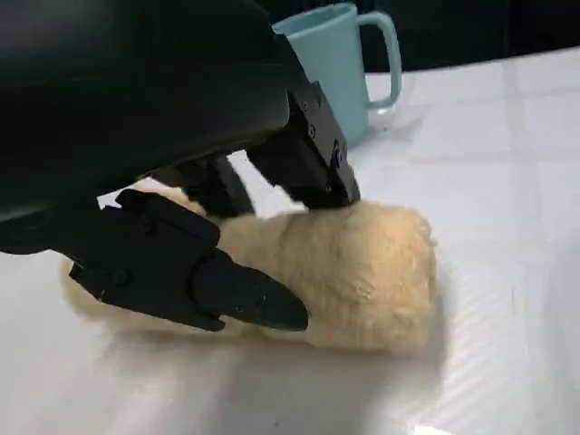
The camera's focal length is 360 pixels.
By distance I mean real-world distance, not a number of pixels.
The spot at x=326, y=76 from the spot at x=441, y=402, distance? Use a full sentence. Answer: The direct distance between the spot at x=326, y=76 and the spot at x=441, y=402 works out to 0.220 meters.
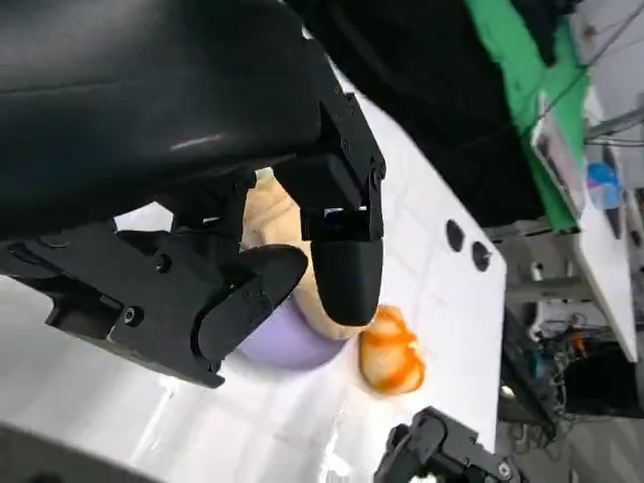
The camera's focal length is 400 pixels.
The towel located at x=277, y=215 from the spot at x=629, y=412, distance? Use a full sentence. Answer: The direct distance between the towel located at x=277, y=215 and the spot at x=629, y=412 works out to 2.322 meters.
